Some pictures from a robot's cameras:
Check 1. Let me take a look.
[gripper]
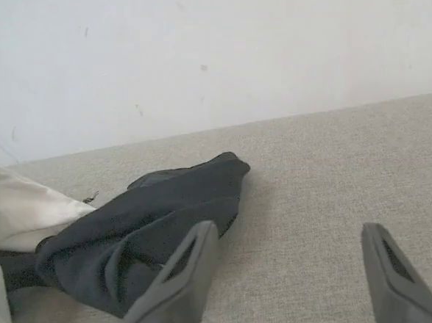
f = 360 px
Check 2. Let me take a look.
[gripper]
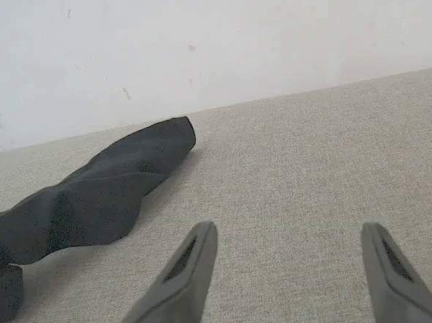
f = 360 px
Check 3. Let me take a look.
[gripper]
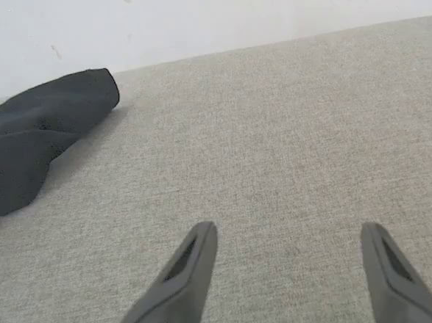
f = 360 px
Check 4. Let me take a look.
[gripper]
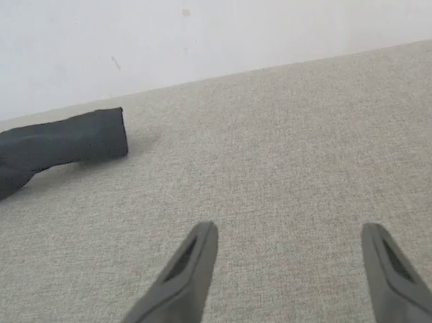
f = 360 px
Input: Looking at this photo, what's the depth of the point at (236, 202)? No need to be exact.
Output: approximately 21 cm
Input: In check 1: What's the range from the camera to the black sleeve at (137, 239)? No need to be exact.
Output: approximately 21 cm
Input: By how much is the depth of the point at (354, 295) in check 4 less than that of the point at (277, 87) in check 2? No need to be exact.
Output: 43 cm
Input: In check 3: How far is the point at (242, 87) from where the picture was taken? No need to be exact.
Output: approximately 30 cm
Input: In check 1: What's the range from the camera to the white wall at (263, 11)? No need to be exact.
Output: approximately 52 cm
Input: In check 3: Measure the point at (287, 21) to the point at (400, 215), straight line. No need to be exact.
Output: approximately 43 cm
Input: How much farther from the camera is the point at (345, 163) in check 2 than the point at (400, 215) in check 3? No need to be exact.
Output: 10 cm
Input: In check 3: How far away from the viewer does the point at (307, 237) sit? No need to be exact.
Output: approximately 16 cm
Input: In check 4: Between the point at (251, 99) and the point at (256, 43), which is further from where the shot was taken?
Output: the point at (256, 43)
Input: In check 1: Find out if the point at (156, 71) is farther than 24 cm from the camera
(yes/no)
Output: yes
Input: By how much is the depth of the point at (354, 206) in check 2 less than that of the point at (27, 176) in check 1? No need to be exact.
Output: 24 cm
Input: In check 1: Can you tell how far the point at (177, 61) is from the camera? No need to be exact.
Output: approximately 57 cm
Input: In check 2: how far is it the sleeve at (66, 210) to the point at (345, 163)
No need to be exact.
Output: approximately 19 cm
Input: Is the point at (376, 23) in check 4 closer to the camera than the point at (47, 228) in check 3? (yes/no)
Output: no
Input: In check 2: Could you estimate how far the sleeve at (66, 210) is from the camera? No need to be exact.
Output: approximately 24 cm
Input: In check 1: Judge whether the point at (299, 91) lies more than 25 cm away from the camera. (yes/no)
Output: yes
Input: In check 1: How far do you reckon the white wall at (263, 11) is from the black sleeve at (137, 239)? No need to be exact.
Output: approximately 41 cm
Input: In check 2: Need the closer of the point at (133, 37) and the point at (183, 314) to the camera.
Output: the point at (183, 314)
